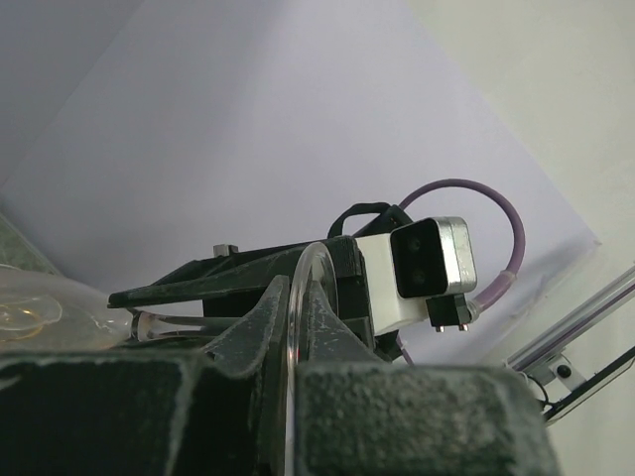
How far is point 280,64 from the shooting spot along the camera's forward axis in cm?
74.6

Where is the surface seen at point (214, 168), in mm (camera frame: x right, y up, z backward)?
(-207, 148, -792)

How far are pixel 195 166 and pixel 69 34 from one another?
1.018 feet

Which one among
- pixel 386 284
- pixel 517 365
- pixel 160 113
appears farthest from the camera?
pixel 160 113

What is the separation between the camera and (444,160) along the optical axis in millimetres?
759

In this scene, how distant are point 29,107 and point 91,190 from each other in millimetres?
188

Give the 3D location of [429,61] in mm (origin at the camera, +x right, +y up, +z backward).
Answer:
(213, 337, -728)

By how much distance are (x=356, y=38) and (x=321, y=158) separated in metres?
0.23

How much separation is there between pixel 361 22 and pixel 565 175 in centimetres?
51.7

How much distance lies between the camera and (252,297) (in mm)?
192

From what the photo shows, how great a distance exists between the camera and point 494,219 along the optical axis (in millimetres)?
787

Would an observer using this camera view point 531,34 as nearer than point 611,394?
Yes

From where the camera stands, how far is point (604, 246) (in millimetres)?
820

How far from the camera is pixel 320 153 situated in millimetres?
769

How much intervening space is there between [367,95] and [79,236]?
2.243 feet

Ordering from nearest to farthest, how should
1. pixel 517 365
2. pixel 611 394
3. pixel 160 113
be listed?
pixel 517 365
pixel 160 113
pixel 611 394

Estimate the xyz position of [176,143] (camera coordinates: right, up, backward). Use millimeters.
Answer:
(-286, 199, -790)

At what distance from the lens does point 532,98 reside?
0.78 meters

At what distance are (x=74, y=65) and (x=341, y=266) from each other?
807mm

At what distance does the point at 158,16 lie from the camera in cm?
75.1

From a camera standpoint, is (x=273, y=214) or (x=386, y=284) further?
(x=273, y=214)

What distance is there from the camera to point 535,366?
28.38 inches

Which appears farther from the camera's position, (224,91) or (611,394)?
(611,394)
